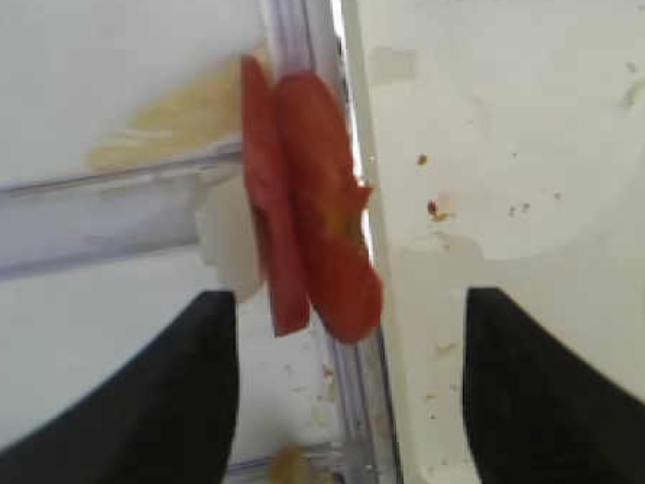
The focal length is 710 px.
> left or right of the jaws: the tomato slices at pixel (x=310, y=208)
Left
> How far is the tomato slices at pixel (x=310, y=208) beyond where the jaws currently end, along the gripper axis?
0.10 m
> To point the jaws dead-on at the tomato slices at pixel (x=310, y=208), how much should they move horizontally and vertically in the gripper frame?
0.01 m left, 0.02 m down
